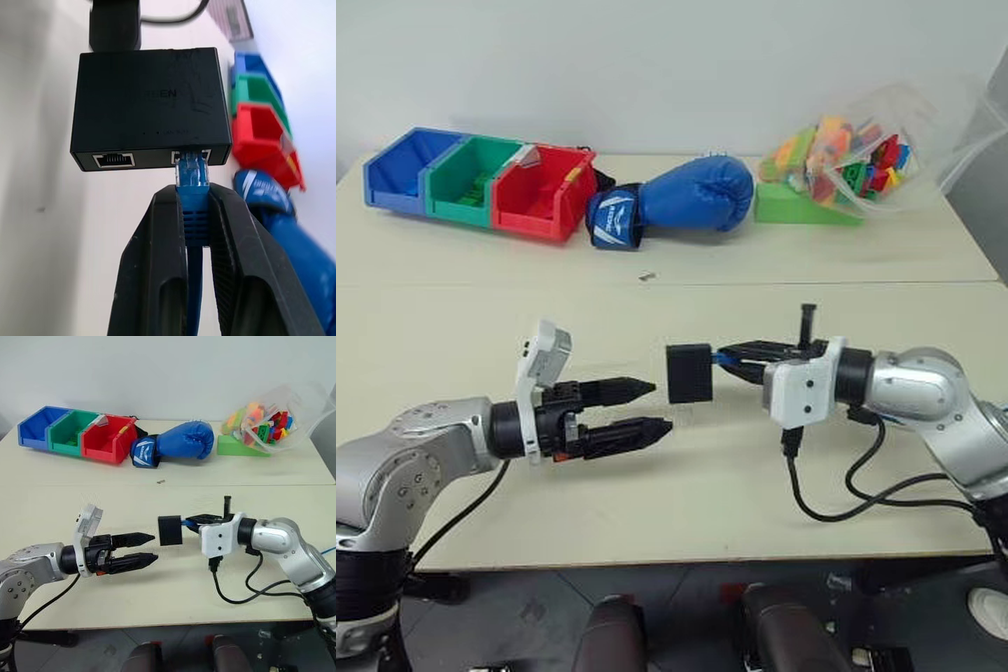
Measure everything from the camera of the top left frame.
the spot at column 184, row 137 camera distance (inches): 4
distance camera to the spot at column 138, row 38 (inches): 6
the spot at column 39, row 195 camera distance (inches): 7
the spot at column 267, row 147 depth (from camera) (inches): 19
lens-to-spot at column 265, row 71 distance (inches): 29
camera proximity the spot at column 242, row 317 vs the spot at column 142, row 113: spot at column 242, row 317
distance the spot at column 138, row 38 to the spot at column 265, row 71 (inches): 27
